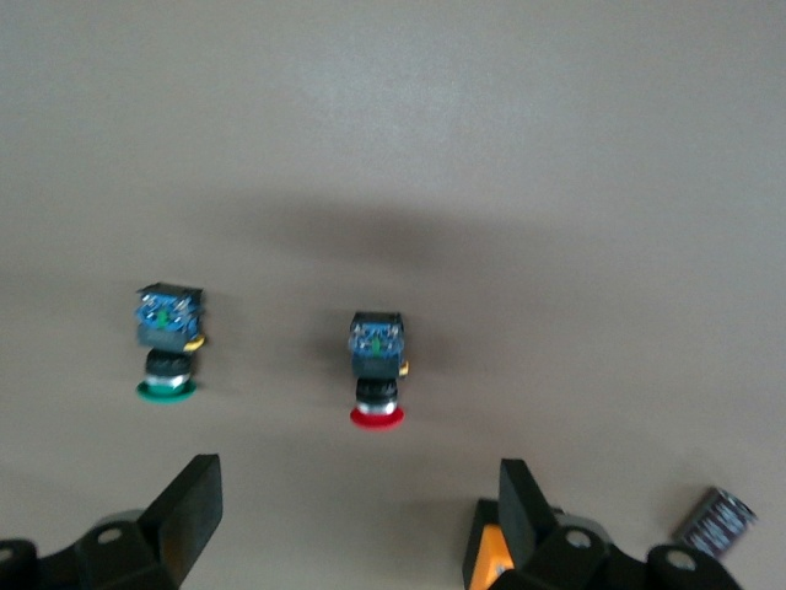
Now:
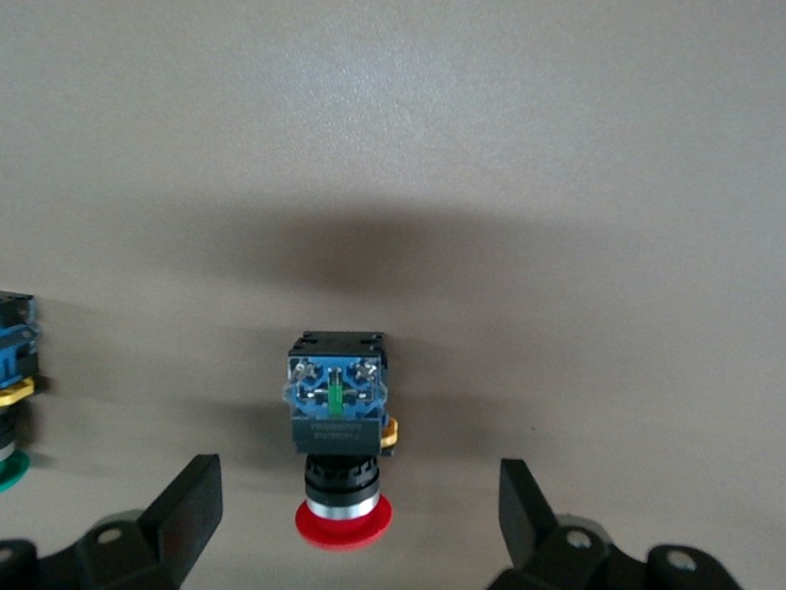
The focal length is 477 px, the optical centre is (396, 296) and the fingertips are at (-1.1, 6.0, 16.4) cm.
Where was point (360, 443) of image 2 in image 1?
[388, 372]
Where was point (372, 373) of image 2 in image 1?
[396, 334]
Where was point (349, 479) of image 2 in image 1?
[381, 392]
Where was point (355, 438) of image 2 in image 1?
[386, 369]
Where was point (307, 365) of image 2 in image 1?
[361, 329]
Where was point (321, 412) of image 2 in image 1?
[367, 354]
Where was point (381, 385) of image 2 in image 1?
[400, 340]
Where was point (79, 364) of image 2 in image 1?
[225, 328]
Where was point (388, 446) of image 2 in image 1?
[403, 375]
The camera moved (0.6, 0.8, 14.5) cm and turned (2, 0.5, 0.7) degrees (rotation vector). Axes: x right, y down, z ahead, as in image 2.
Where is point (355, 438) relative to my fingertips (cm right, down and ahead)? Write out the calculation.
Same point in image 1: (386, 369)
Lens distortion: small
Without the rotation = (386, 369) rotated by (-2, -0.5, -0.7) degrees = (383, 386)
Disparity in y = 386 - 438 = -52 px
Pixels from centre = 386 - 296 = 90 px
Depth = (focal length * move down - pixels from centre * move ahead) / disparity = (477 * 0.8 - 90 * 14.5) / (-52) = (381.6 - 1305) / (-52) = -923.4 / (-52) = 17.8 cm
Right of the camera = (x - centre x) * depth / focal length = (355 - 396) * 17.8 / 477 = -1.5 cm
Down from the camera = (y - centre y) * depth / focal length = (438 - 296) * 17.8 / 477 = 5.3 cm
Offset = (right, down, depth) - fingertips = (-1.5, 5.3, 17.8) - (-1.1, 6.0, 16.4) = (-0.4, -0.7, 1.4) cm
Would closing now pinch that exact spot? maybe
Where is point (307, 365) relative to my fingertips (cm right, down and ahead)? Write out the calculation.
Same point in image 1: (361, 329)
Lens distortion: small
Without the rotation = (361, 329) rotated by (-2, -0.5, -0.7) degrees = (357, 346)
Disparity in x = 357 - 307 = 50 px
Pixels from centre = 357 - 396 = -39 px
Depth = (focal length * move right - pixels from centre * move ahead) / disparity = (477 * 0.6 - (-39) * 14.5) / 50 = (286.2 - (-565.5)) / 50 = 851.7 / 50 = 17.0 cm
Right of the camera = (x - centre x) * depth / focal length = (307 - 396) * 17.0 / 477 = -3.2 cm
Down from the camera = (y - centre y) * depth / focal length = (365 - 296) * 17.0 / 477 = 2.5 cm
Offset = (right, down, depth) - fingertips = (-3.2, 2.5, 17.0) - (-1.1, 6.0, 16.4) = (-2.1, -3.5, 0.6) cm
Would closing now pinch that exact spot? no
